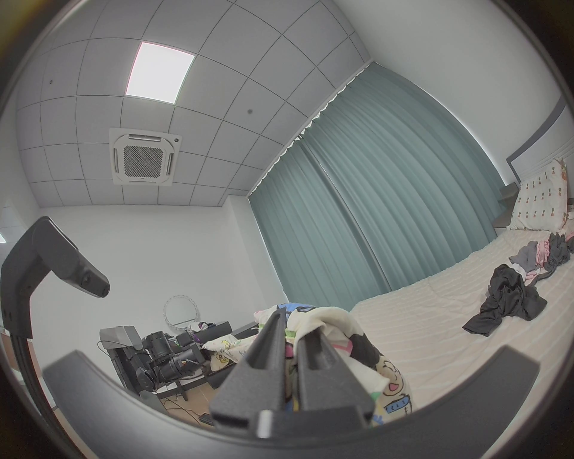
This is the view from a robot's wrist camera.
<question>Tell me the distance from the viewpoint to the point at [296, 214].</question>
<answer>2406mm, roughly.</answer>
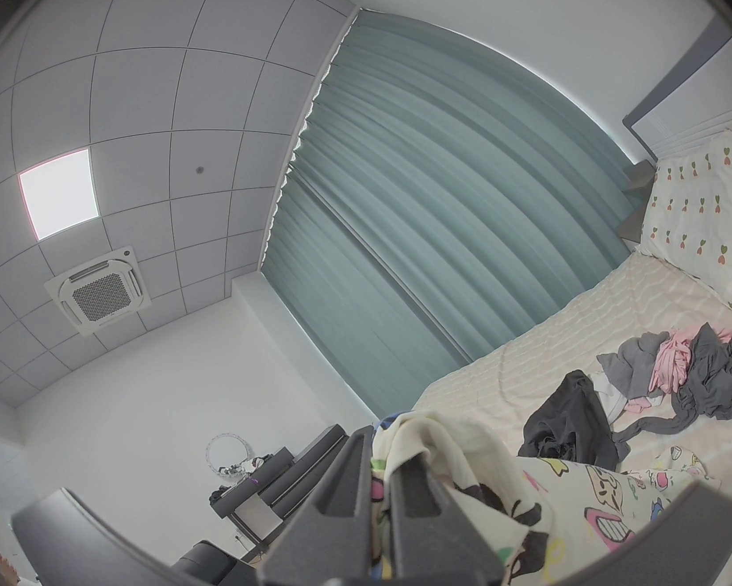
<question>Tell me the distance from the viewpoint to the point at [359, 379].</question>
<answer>2665mm, roughly.</answer>
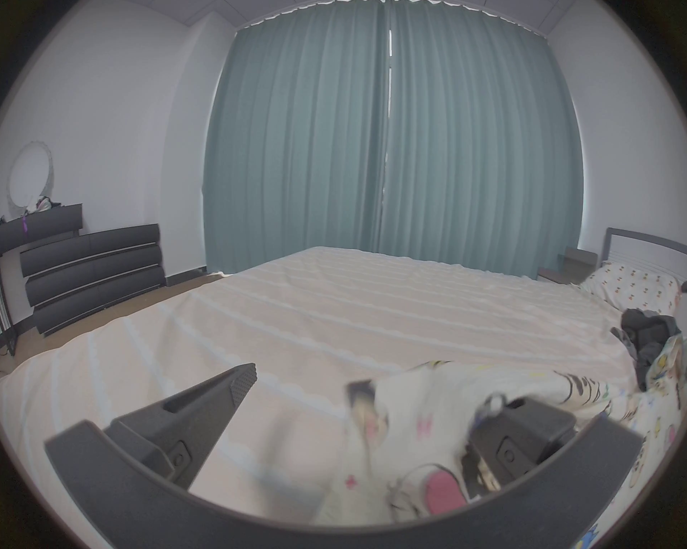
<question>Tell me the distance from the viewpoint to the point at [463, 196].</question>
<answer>1011mm, roughly.</answer>
